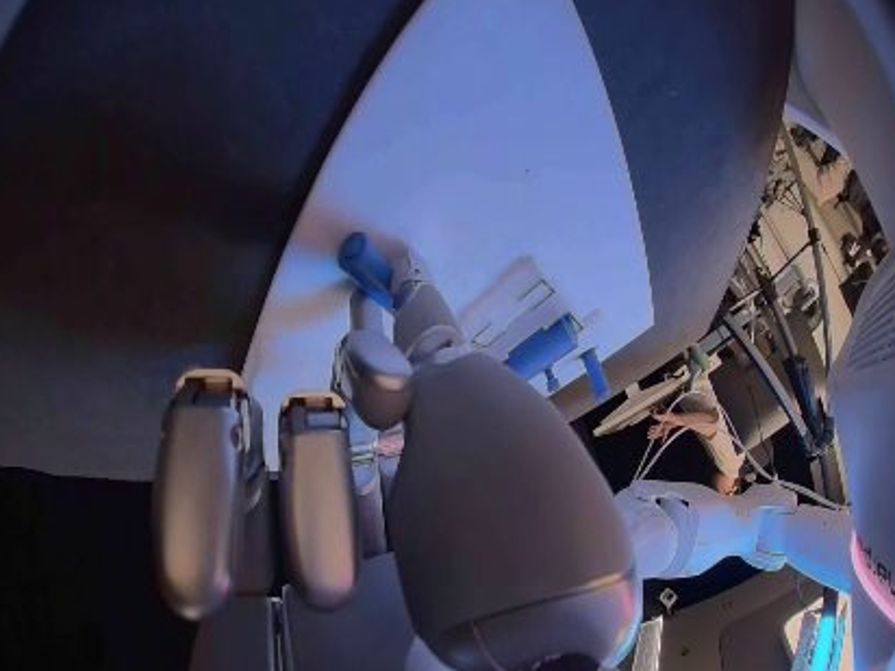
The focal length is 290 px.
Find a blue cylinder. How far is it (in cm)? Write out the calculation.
Position in the image: (357, 257)
Edges: (345, 242), (390, 291)
Size in the image = √((390 − 345)² + (291 − 242)²) = 67 px
Actual size ≈ 2.5 cm
Depth = focal length × actual size ÷ size in the image = 290 × 2.5 ÷ 67 = 10.8 cm
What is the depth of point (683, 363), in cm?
122.5
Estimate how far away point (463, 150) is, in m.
0.093
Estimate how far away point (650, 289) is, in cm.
23.5
